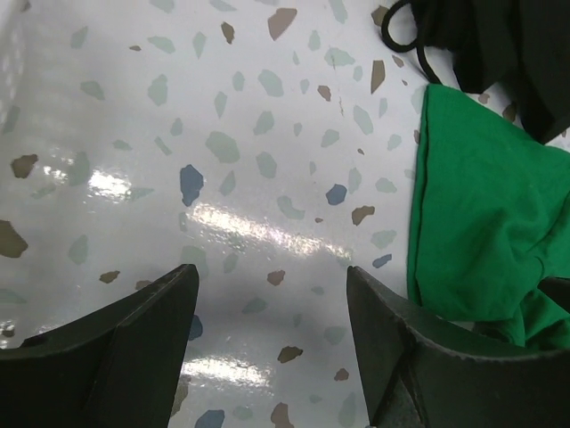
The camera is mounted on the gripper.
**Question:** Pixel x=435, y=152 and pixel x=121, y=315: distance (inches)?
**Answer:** 9.0 inches.

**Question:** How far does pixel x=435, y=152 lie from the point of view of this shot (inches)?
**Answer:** 9.8 inches.

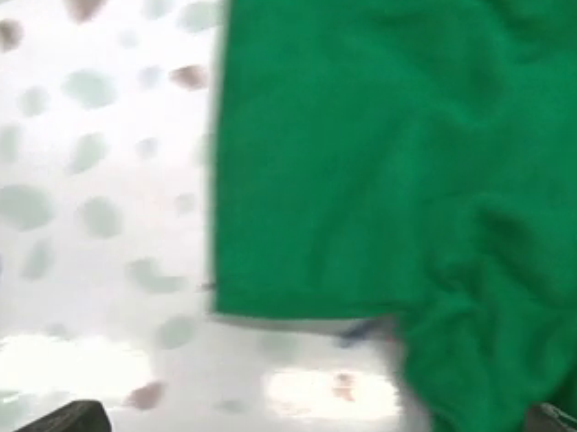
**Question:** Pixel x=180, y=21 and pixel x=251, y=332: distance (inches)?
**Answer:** 4.9 inches.

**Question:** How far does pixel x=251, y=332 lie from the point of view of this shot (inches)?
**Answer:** 9.7 inches.

